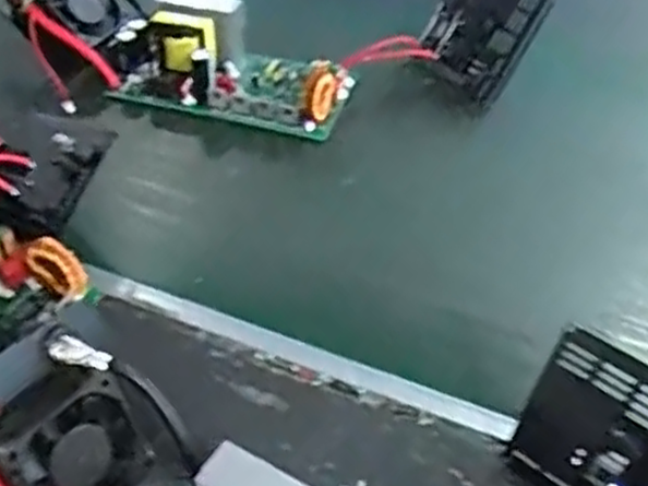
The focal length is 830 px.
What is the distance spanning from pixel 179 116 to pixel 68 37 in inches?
4.48

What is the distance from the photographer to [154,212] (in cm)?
62.2

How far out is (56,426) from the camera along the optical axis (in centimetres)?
35.9

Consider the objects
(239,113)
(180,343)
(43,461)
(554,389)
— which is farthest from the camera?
(239,113)

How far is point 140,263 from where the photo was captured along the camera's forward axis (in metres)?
0.64

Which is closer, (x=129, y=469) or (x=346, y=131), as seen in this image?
(x=129, y=469)

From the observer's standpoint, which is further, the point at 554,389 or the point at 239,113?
the point at 239,113

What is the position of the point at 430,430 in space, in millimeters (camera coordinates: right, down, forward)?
(57, 101, 447)

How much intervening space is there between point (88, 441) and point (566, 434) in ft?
0.76

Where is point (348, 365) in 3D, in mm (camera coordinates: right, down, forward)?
(14, 72, 485)

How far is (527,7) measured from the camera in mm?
655

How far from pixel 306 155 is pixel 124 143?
0.14m

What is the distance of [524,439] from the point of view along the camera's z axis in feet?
1.39

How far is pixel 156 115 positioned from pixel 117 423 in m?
0.32

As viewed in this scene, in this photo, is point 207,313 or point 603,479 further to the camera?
point 207,313

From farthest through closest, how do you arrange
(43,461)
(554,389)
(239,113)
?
(239,113) > (554,389) > (43,461)

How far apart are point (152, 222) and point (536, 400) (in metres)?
0.33

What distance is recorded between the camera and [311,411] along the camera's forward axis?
17.89 inches

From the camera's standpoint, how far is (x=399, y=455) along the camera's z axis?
0.43 meters

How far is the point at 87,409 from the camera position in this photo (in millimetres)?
368

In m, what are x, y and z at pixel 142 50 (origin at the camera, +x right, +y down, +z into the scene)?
(-0.147, -0.156, 0.669)

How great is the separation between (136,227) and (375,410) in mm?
261

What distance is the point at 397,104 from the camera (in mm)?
670
